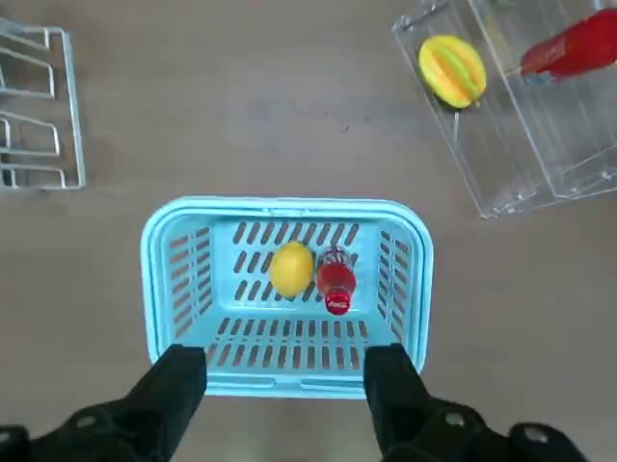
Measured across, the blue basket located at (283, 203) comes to 0.323 m.
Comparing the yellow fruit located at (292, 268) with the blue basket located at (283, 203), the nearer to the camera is the blue basket.
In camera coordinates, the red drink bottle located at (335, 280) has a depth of 0.444 m.
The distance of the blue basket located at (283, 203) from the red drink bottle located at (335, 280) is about 0.114 m.
